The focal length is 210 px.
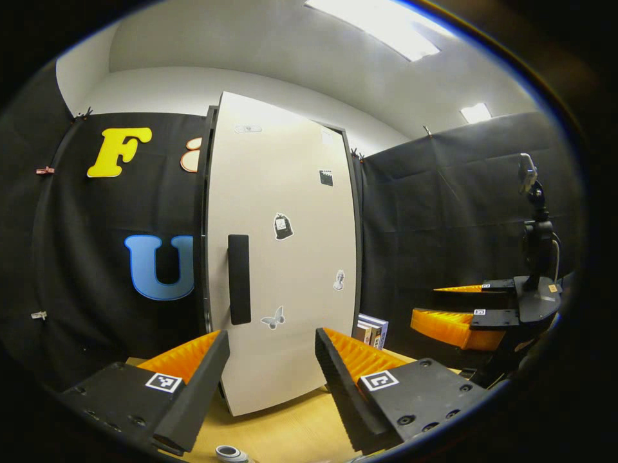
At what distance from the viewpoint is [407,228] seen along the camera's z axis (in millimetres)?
1173

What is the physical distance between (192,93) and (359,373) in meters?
1.534

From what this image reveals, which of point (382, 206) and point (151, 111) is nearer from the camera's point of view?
point (151, 111)

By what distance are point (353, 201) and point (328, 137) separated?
20.4 centimetres

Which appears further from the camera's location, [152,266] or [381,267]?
[381,267]

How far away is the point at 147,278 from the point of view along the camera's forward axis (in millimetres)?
609

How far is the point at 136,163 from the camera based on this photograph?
2.035 ft

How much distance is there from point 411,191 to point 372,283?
2.281 ft

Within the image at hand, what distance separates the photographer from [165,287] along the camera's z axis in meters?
0.647

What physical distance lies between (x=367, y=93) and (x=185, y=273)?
2.688 meters

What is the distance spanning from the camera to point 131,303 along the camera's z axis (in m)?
0.545

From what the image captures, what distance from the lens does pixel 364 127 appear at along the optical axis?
1.988 metres

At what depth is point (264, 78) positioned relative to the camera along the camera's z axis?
1.321m

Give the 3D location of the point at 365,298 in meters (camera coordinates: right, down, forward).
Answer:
(0.395, 0.494, 1.278)

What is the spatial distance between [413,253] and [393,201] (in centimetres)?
39.7

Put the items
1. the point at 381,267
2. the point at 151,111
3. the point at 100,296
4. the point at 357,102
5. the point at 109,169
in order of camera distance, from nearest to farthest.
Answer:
the point at 100,296
the point at 109,169
the point at 151,111
the point at 381,267
the point at 357,102

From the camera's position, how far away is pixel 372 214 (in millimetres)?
1338

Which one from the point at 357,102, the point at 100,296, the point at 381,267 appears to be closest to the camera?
the point at 100,296

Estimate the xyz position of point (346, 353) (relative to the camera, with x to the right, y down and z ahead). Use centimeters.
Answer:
(2.7, 8.4, 10.5)

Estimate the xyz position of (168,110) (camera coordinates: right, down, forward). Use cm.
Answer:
(-74.3, -80.2, 76.6)

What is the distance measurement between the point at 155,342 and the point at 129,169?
0.879m

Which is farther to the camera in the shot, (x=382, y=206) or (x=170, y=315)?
(x=382, y=206)

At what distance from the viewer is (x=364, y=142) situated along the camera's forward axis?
1868 mm
